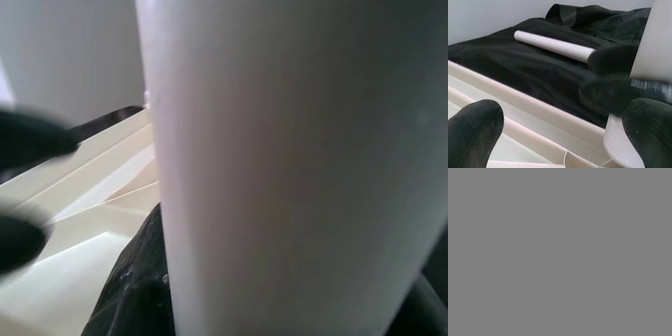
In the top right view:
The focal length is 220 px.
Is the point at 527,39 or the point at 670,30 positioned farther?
the point at 527,39

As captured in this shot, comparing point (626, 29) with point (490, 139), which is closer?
point (490, 139)

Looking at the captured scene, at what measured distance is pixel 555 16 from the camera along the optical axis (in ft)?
2.33

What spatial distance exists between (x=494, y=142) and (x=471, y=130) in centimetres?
2.1

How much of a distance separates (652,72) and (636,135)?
0.07 m

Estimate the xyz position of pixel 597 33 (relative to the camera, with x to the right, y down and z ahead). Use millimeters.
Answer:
(96, -130, 589)

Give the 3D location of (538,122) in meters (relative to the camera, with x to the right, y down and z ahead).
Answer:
(-0.027, 0.049, 0.278)

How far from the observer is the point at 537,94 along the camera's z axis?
0.34m

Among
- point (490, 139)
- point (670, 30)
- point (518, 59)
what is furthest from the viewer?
point (518, 59)

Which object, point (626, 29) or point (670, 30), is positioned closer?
point (670, 30)

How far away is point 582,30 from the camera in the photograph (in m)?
0.61

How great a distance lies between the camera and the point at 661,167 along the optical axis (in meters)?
0.07

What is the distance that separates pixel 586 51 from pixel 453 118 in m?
0.39

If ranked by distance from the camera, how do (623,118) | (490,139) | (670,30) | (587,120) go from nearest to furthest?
(490,139), (623,118), (670,30), (587,120)

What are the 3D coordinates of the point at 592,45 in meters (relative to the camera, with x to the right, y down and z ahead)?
(0.072, -0.084, 0.501)

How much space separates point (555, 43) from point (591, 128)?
280 millimetres

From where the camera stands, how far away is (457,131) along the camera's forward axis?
0.07m

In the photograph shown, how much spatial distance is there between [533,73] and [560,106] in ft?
0.32

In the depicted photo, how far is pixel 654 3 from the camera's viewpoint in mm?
143

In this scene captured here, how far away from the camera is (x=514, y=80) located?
36.9 cm

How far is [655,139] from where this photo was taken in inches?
3.06

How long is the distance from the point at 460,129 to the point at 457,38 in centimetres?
53.6

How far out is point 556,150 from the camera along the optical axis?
0.759 feet
